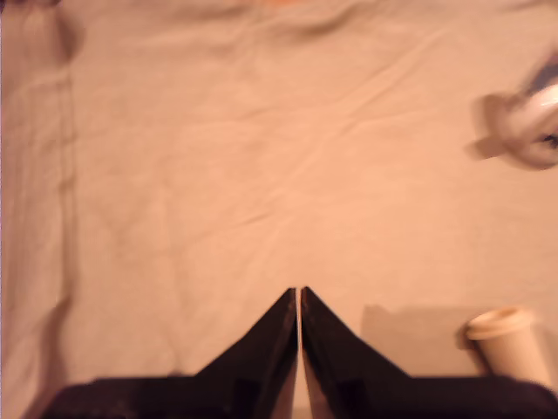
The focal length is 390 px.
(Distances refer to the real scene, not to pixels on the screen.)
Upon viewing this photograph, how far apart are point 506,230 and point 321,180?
0.139 meters

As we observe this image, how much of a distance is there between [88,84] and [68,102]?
0.067 feet

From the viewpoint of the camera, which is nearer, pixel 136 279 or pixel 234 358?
pixel 234 358

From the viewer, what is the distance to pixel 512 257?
0.900 ft

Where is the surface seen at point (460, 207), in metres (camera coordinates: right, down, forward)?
(0.130, -0.004, 0.287)

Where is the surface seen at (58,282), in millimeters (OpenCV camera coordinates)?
(-115, 36, 205)

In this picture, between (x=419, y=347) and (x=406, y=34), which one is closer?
(x=419, y=347)

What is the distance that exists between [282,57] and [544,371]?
0.280 m

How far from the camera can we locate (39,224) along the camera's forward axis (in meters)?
0.215

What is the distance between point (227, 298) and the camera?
21.9cm

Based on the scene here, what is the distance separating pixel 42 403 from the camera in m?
0.180

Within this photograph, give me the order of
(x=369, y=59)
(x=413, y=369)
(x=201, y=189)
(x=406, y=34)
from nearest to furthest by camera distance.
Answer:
(x=413, y=369) < (x=201, y=189) < (x=369, y=59) < (x=406, y=34)

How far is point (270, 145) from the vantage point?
0.915 feet

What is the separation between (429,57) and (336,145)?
151 millimetres

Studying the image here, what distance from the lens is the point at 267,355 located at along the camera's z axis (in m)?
0.085

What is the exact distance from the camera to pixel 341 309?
0.753ft

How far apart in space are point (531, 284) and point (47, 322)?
29.3 centimetres

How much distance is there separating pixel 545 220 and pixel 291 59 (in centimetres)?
23.3

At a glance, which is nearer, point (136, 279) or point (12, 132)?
point (136, 279)

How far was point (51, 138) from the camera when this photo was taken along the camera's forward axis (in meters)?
0.245

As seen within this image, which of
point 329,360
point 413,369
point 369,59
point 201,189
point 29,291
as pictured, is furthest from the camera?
point 369,59

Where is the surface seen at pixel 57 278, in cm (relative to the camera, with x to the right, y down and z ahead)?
(-11.6, 3.4, 20.5)

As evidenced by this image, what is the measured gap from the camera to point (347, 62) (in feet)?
1.107
